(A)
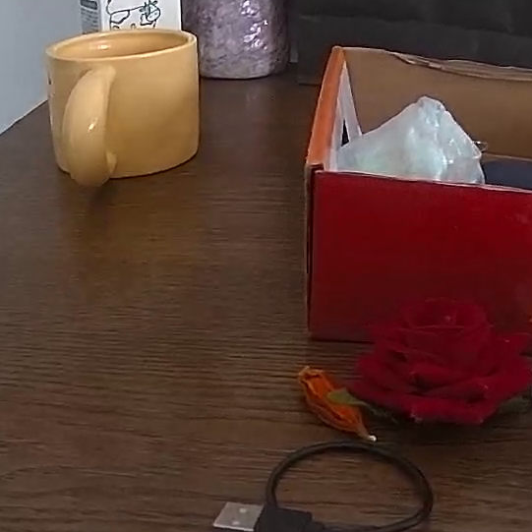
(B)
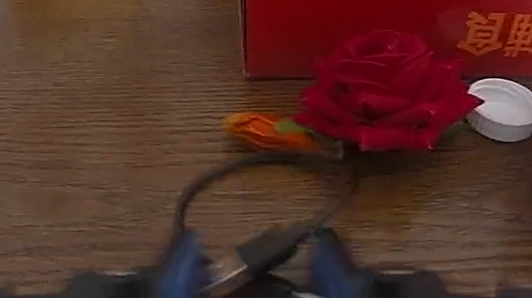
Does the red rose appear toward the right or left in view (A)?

Right

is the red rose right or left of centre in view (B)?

Right

